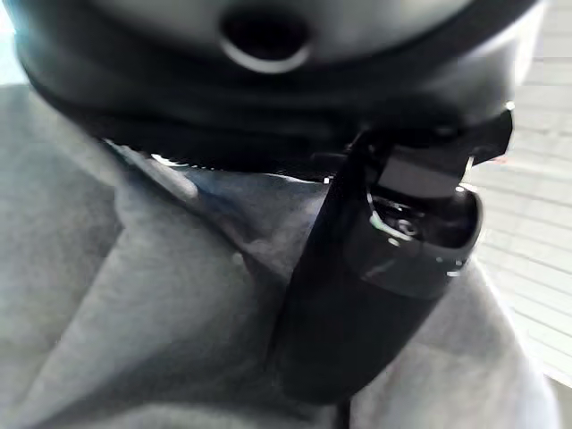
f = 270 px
depth of the spot at pixel (x=55, y=387) (mm) = 73
nearest to cam (the spot at pixel (x=508, y=91)|the spot at pixel (x=311, y=386)) = spot at pixel (x=508, y=91)
the spot at pixel (x=205, y=138) camera depth (mm) = 70
the spot at pixel (x=508, y=91) to the spot at pixel (x=422, y=406) straight line (mm) = 86
the spot at pixel (x=55, y=387) to the spot at pixel (x=205, y=138) straight line (mm) = 79
the spot at pixel (x=399, y=259) vs the spot at pixel (x=422, y=406) nearer = spot at pixel (x=399, y=259)
the spot at pixel (x=372, y=369) camera range (mm) = 78
Distance (the spot at pixel (x=311, y=386), the spot at pixel (x=399, y=259)) (mm) = 51
